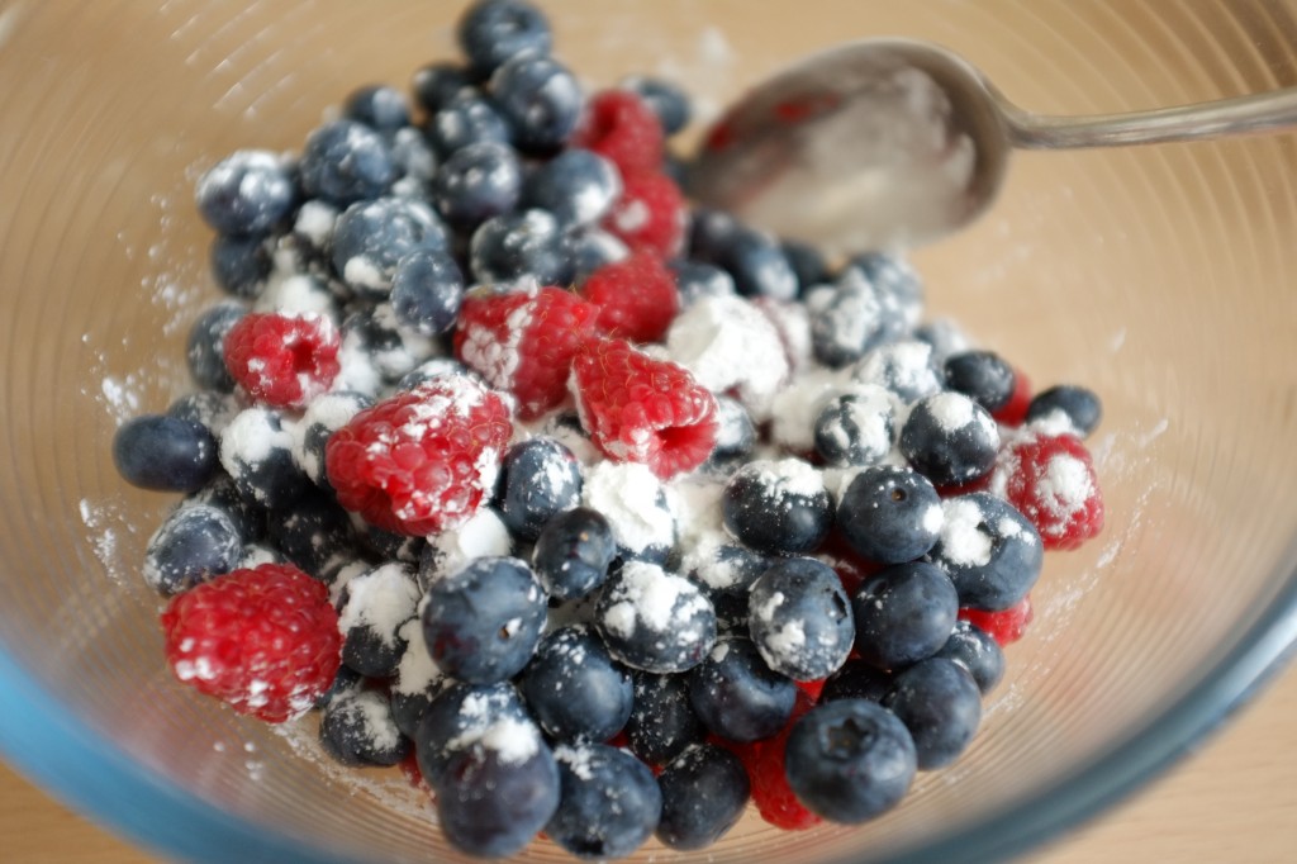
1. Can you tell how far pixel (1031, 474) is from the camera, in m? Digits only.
0.177
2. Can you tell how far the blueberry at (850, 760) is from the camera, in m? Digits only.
0.146
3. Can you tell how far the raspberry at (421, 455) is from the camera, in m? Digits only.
0.159
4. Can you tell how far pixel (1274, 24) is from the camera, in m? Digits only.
0.186
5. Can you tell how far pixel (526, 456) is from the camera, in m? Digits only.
0.165
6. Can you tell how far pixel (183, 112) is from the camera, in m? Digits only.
0.208
